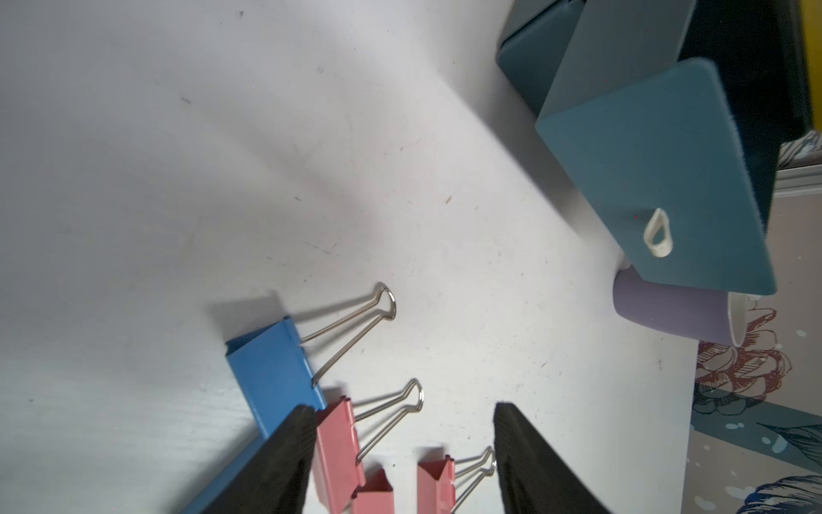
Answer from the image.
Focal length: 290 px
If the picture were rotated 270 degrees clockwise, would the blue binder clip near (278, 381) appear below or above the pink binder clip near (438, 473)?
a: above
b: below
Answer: b
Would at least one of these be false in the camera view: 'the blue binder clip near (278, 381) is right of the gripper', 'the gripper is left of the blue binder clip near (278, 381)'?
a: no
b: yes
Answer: b
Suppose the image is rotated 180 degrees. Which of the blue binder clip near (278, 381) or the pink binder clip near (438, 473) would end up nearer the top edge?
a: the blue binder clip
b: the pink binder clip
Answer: b
